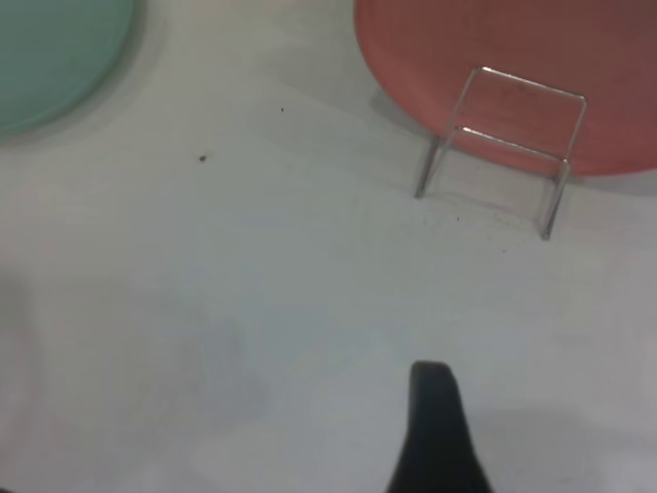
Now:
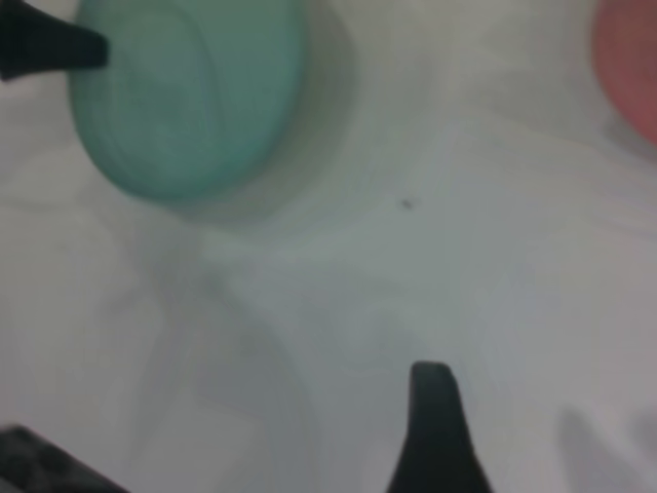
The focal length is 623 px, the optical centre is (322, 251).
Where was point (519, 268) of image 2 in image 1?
[308, 214]
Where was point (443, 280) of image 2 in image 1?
[243, 225]
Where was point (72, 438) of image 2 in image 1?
out of view
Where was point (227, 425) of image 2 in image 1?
[25, 371]
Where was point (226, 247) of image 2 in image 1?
[24, 195]
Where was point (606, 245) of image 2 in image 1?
[376, 195]
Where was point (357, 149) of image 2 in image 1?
[163, 104]
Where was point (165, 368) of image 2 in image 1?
out of view
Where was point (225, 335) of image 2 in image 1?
[22, 282]
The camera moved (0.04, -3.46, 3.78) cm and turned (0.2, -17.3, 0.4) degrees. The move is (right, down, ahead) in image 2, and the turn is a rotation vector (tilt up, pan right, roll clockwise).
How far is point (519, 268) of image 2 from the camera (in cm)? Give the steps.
Same point in image 1: (308, 214)
Lens distortion: small
With the camera's turn undone = (308, 214) rotated by (-0.2, 17.3, -0.4) degrees = (501, 214)
Shift in y = 214 - 268 = -54 px
Pixels from centre = 214 - 251 = -37 px
Depth = (focal length * move down - pixels from centre * move ahead) / shift = (623 * (-3.46) - (-37) * 3.78) / (-54) = (-2155.58 - (-139.86)) / (-54) = -2015.72 / (-54) = 37.3 cm
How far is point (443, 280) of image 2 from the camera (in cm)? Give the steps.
Same point in image 1: (243, 225)
Lens distortion: small
With the camera's turn undone = (243, 225) rotated by (-0.2, 17.3, -0.4) degrees = (432, 227)
Shift in y = 227 - 280 = -53 px
Pixels from centre = 227 - 251 = -24 px
Depth = (focal length * move down - pixels from centre * move ahead) / shift = (623 * (-3.46) - (-24) * 3.78) / (-53) = (-2155.58 - (-90.72)) / (-53) = -2064.86 / (-53) = 39.0 cm
